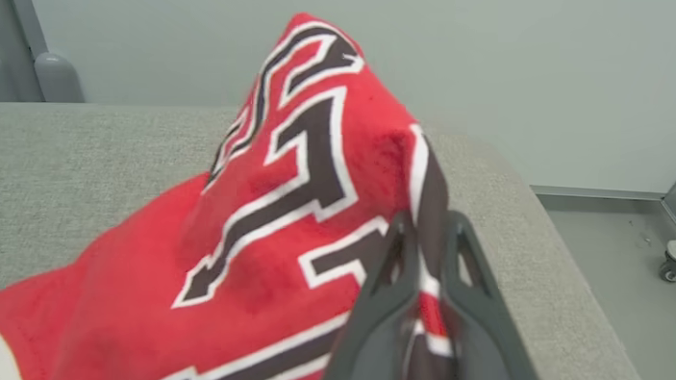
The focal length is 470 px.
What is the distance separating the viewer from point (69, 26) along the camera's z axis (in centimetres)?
57.7

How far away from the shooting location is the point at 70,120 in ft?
1.11

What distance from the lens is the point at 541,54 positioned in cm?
61.2

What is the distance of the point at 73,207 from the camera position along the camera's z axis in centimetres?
27.2

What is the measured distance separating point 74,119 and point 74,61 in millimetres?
317

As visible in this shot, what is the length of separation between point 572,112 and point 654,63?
136mm

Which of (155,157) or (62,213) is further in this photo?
(155,157)

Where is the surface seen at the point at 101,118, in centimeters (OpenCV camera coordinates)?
(-15.2, -4.7, 34.3)

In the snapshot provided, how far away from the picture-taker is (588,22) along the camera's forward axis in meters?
0.58

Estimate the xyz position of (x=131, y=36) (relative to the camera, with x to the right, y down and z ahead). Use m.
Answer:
(-0.229, -0.174, 0.587)

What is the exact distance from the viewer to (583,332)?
24.6 cm

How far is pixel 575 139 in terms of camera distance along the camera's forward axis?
2.319 feet

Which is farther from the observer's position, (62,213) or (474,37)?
(474,37)

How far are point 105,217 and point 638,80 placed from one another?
70.1cm

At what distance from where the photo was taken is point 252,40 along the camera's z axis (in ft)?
1.96

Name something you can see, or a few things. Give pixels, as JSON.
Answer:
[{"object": "red cloth", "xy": [139, 339]}]
